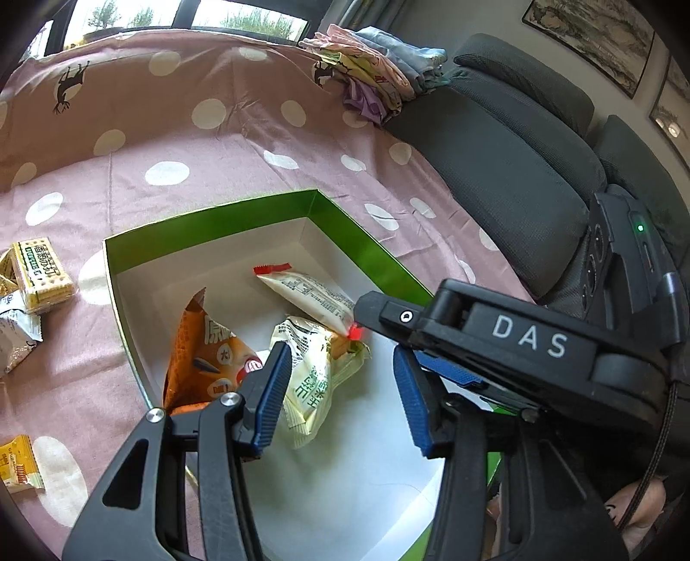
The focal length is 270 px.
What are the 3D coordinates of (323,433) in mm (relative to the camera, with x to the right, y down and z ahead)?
(-16, 108, 168)

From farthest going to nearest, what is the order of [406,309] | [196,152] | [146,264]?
[196,152] > [146,264] > [406,309]

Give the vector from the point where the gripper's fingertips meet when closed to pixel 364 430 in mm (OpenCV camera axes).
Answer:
(14, 78, 50)

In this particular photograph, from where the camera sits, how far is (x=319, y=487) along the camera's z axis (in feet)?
0.456

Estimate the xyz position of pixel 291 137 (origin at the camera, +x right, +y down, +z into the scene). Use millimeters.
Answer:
(-108, -287, 459)

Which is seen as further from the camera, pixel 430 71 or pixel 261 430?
pixel 430 71

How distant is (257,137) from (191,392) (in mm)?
452

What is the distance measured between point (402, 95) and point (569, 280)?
70.0cm

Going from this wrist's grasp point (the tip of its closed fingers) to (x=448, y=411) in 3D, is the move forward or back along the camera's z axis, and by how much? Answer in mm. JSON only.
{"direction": "back", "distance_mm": 56}

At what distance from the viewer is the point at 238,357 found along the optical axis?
0.442 feet

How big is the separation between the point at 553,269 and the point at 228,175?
73.4 centimetres

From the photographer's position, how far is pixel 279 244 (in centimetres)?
26.8

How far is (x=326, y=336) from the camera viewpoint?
0.609 ft

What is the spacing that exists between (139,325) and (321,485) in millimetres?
179

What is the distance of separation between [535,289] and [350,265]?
569 mm

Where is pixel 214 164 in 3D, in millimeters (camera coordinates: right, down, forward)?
(-194, -175, 330)

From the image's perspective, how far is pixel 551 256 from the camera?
1.703 ft

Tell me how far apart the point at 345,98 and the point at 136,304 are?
667 mm

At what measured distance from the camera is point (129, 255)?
140 mm

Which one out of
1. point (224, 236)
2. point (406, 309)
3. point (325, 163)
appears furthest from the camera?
point (325, 163)

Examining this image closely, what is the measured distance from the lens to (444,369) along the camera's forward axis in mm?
142

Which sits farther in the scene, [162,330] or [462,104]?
[462,104]

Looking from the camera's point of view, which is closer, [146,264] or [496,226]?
[146,264]

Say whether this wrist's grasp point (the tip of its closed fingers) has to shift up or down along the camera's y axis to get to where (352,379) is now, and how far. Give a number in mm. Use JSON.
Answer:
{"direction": "down", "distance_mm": 44}

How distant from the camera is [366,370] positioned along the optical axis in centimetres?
21.7

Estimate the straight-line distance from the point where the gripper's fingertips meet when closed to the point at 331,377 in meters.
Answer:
0.049

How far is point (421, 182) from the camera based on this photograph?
60.1 centimetres
